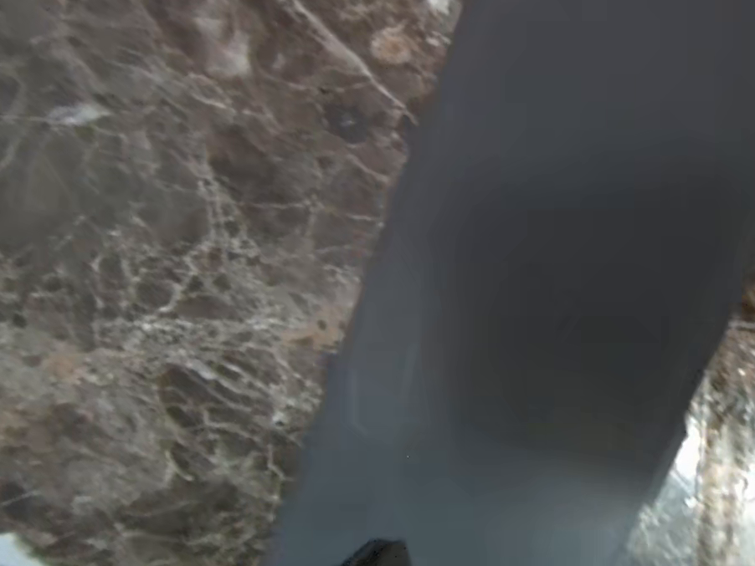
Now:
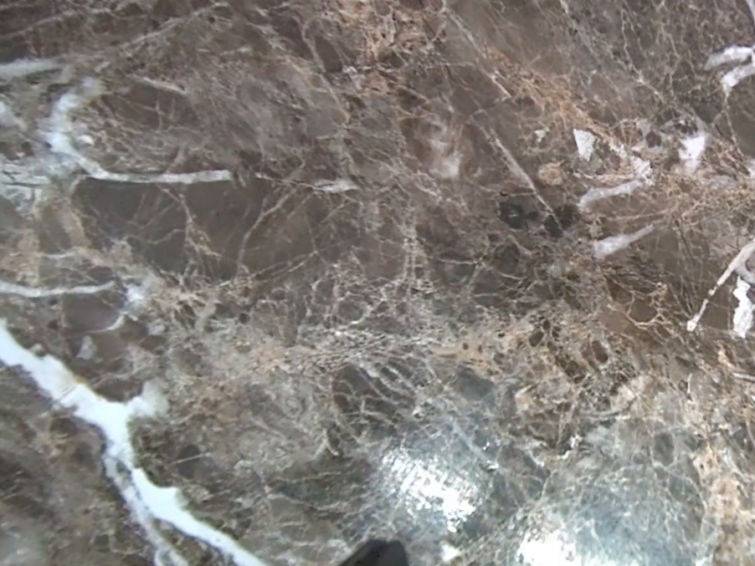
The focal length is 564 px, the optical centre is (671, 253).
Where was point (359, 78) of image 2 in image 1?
out of view
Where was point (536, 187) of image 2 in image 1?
[374, 72]
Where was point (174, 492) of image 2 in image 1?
[12, 539]
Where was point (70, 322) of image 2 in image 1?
out of view
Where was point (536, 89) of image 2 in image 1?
out of view
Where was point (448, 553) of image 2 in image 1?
out of view
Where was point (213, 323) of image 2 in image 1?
out of view
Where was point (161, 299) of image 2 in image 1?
out of view
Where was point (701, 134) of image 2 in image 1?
out of view
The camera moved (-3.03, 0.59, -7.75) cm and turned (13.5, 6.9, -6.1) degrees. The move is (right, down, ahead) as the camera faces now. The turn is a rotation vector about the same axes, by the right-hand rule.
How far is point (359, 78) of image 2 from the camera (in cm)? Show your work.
Same point in image 1: out of view, so can't triangulate
Estimated depth ≈ 19.4 cm
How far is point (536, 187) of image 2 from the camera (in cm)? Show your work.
Same point in image 1: (374, 72)
Lens distortion: small, but non-square pixels can throw off triangulation
Estimated depth ≈ 20.0 cm
